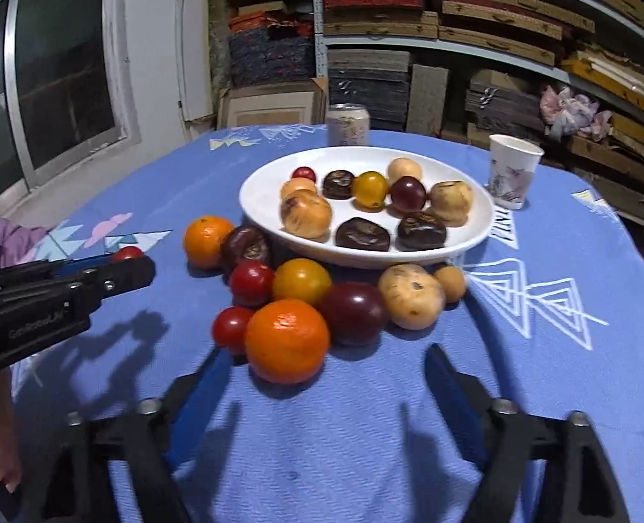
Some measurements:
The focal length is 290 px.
what depth is pixel (309, 109) at
Answer:
125.3cm
Which lies at the greater depth: pixel (333, 78) or pixel (394, 492)?
Answer:
pixel (333, 78)
nearer the camera? pixel (341, 462) or pixel (433, 312)
Answer:
pixel (341, 462)
